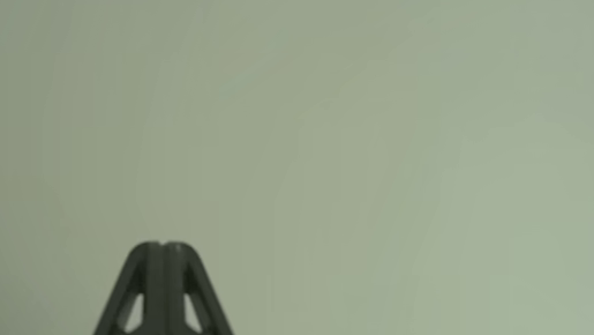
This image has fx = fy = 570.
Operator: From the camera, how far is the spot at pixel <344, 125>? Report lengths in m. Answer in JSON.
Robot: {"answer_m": 0.624}
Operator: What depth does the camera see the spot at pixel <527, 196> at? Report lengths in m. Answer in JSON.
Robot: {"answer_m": 0.682}
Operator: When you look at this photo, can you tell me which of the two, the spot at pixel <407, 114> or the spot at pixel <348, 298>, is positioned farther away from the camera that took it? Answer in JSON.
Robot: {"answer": "spot at pixel <348, 298>"}
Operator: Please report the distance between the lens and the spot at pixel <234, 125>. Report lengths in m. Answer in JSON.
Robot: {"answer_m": 0.612}
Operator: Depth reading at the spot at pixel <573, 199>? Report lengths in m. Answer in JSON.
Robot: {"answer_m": 0.686}
